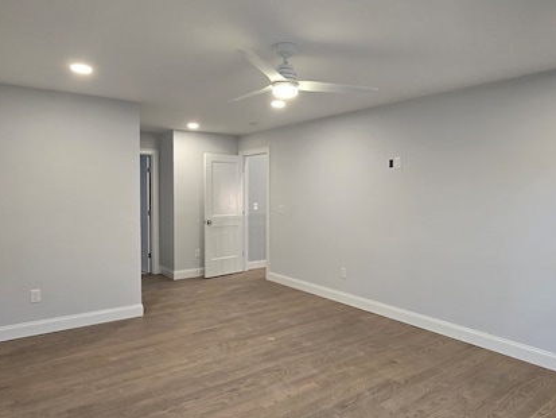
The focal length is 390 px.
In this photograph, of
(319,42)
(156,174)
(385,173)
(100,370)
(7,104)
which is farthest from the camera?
(156,174)

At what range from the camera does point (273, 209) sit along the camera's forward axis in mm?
6331

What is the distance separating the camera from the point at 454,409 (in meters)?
2.61

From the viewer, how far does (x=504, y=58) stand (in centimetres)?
286

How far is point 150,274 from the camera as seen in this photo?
6.96 m

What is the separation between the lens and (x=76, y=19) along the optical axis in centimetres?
232

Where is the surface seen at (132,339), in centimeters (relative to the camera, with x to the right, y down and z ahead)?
(-143, 128, 390)

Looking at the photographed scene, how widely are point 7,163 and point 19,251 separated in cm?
86

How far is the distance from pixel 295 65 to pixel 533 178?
2266 mm

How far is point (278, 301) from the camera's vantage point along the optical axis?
5.20 meters

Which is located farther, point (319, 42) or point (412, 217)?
point (412, 217)

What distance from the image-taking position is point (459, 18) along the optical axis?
2204 mm

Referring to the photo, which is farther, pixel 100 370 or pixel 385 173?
pixel 385 173

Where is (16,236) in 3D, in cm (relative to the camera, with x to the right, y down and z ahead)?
(-256, 27, 391)

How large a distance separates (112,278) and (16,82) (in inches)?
85.8

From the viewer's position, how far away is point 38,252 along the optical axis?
4.01 metres

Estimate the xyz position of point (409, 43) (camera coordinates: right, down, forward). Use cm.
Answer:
(91, -113, 260)

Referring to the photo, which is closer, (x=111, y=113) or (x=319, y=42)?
(x=319, y=42)

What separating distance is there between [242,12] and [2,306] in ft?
12.0

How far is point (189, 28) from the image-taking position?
2.40 metres

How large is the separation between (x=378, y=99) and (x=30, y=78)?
3.43 metres

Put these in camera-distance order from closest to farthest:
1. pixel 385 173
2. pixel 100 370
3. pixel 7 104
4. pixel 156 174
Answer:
pixel 100 370
pixel 7 104
pixel 385 173
pixel 156 174

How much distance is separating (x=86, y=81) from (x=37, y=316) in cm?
240
